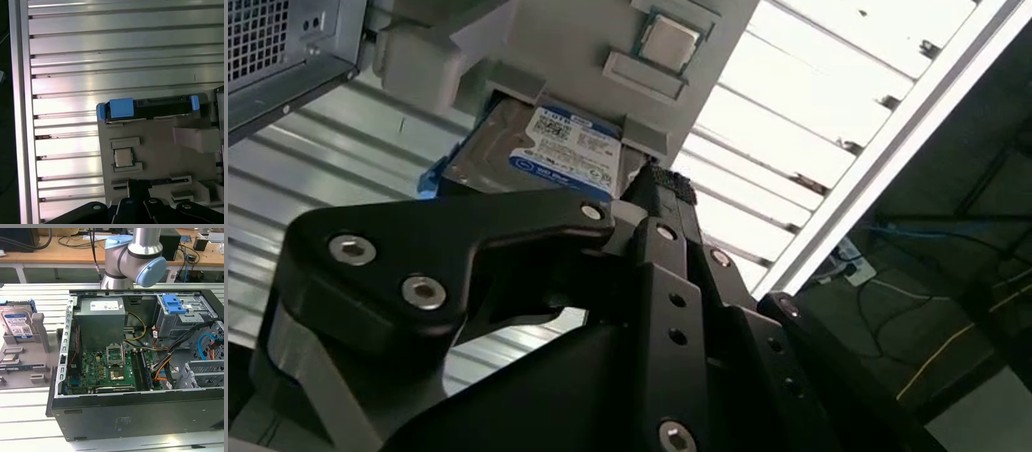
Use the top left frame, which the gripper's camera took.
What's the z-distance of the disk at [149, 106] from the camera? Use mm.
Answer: 221 mm.
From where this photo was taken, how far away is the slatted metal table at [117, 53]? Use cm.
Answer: 38.4 cm.
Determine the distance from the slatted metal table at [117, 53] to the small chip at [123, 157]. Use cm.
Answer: 20.3 cm.
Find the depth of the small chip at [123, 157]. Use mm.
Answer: 355 mm.
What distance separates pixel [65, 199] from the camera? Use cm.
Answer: 37.5 cm.
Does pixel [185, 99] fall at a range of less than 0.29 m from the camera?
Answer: Yes.
